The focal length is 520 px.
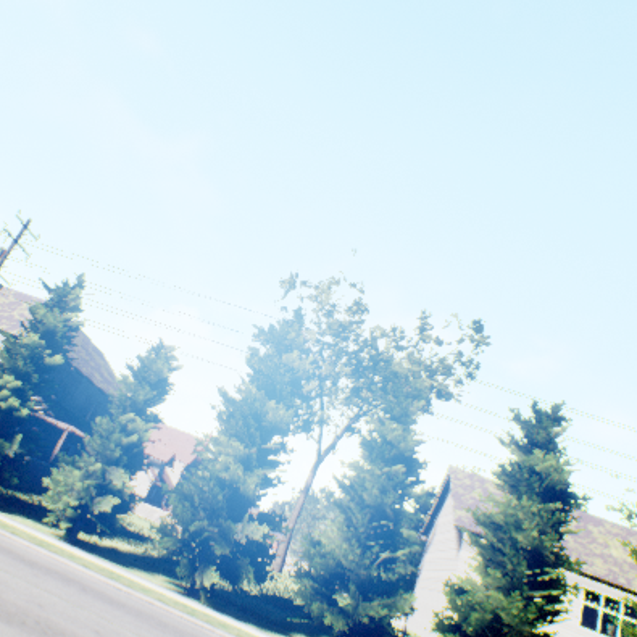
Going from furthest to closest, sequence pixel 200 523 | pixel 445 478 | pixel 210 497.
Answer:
pixel 445 478, pixel 210 497, pixel 200 523

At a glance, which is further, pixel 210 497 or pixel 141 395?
pixel 141 395

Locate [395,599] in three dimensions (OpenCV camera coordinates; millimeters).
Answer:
(2688, 10103, 18715)

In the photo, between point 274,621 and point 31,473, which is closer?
point 274,621

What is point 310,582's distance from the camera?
740 inches

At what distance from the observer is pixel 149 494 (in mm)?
54105

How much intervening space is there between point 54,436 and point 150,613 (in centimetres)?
2352

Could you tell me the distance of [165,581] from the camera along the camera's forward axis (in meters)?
19.9

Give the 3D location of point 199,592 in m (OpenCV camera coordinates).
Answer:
(-4.55, 10.37, 18.86)

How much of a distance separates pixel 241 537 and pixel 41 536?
7166 millimetres

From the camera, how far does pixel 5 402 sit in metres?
21.5

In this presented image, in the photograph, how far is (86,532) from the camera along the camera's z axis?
804 inches

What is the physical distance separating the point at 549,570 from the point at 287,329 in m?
13.2

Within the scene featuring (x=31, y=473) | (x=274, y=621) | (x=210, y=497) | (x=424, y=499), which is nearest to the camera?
(x=210, y=497)

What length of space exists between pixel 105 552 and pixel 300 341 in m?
12.2

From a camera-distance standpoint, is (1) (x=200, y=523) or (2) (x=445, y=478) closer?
(1) (x=200, y=523)

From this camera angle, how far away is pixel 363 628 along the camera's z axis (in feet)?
61.3

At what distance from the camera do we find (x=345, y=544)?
1893cm

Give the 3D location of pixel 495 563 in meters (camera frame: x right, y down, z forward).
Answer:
(6.32, 8.93, 19.35)

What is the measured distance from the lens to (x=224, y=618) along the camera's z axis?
16616 mm

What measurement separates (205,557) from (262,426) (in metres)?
5.34

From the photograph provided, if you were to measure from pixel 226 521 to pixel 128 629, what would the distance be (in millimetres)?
8160

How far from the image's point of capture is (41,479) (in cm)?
2665
